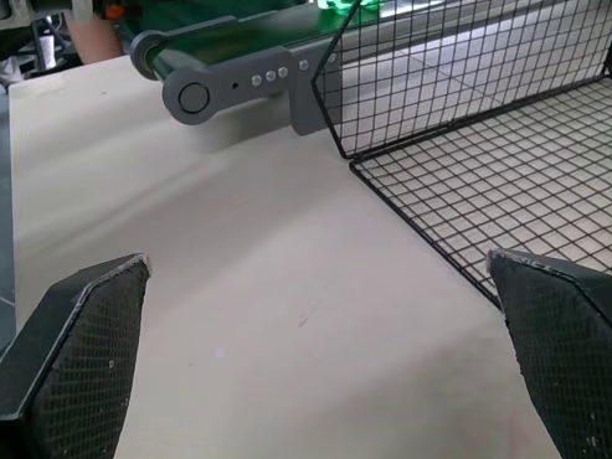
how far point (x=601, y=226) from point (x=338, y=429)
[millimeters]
201 millimeters
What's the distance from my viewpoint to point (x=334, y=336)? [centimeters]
24.4 centimeters
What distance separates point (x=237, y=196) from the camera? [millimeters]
347 millimeters
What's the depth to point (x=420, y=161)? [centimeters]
36.3 centimeters
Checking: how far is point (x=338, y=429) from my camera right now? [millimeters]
204 millimeters
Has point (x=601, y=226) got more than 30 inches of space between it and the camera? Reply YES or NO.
NO
